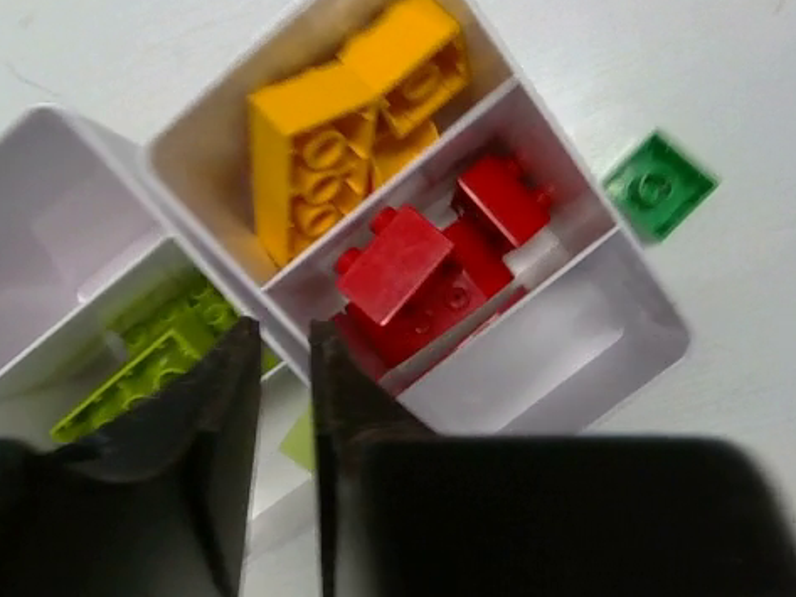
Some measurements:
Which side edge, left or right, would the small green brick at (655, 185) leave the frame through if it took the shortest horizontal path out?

Right

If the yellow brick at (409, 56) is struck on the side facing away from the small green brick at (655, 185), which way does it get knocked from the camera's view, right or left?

Right

